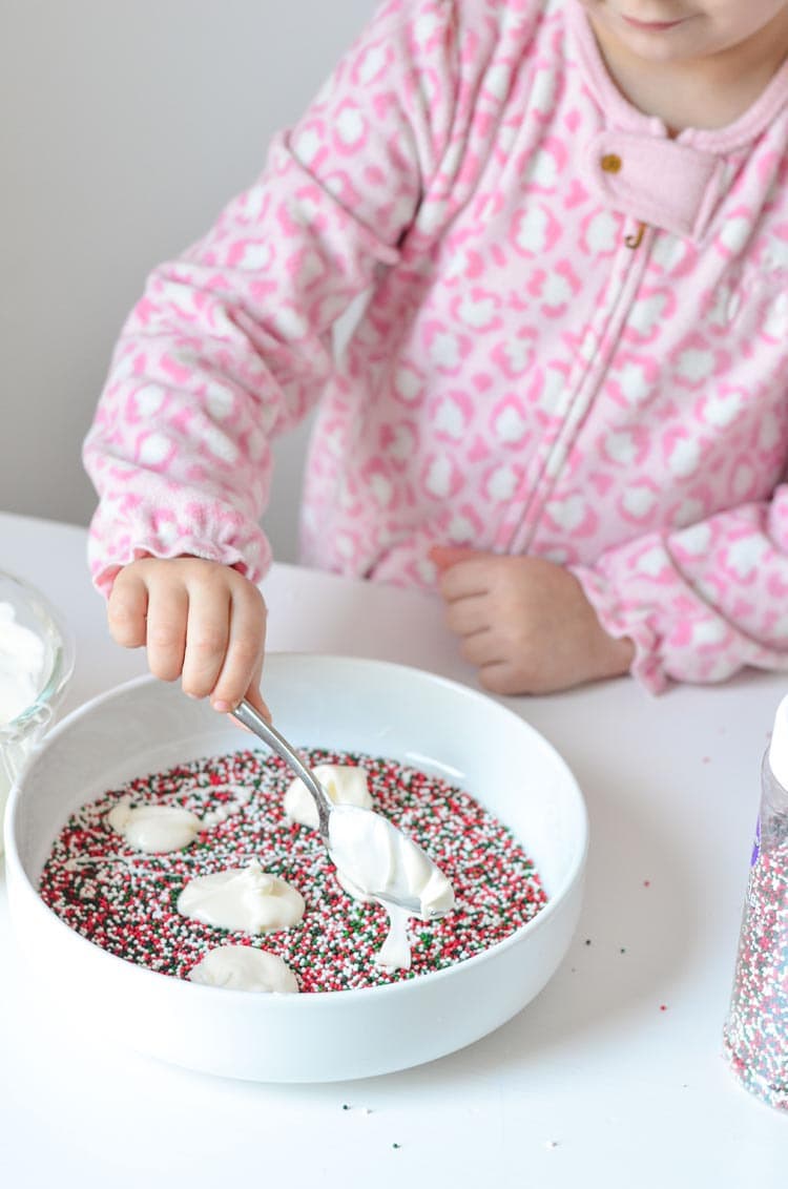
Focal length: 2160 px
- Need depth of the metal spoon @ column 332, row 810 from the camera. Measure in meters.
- Roughly 0.789 m.
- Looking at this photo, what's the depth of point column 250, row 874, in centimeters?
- Roughly 76.4 cm.
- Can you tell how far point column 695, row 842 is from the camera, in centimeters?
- Roughly 82.8 cm.
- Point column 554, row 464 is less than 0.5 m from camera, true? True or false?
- False.
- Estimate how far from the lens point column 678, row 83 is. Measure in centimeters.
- Roughly 92.1 cm.
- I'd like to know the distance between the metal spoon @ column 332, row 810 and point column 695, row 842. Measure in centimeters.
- Roughly 14.5 cm.
